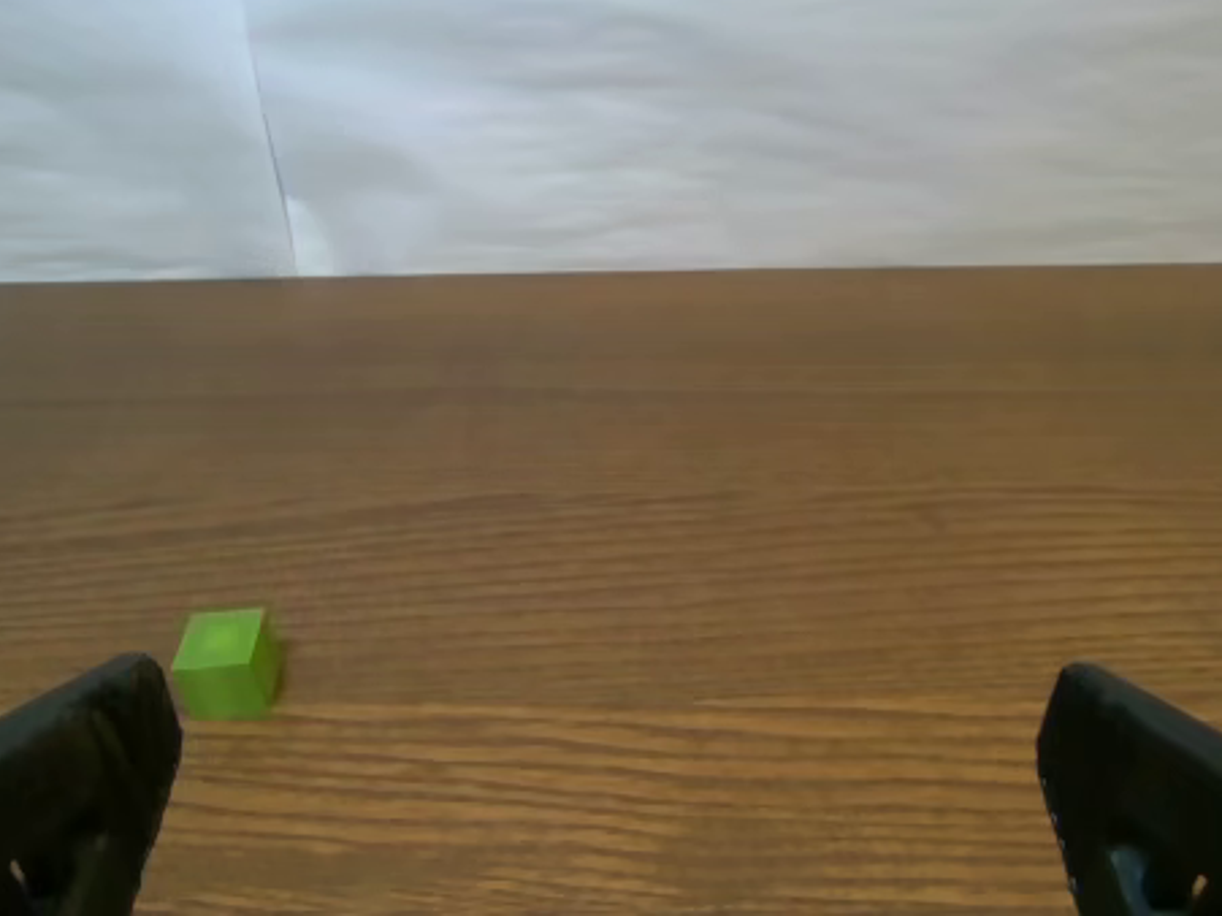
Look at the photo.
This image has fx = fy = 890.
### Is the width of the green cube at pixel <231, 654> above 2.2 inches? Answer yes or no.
no

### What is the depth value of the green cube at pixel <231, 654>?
0.298 meters

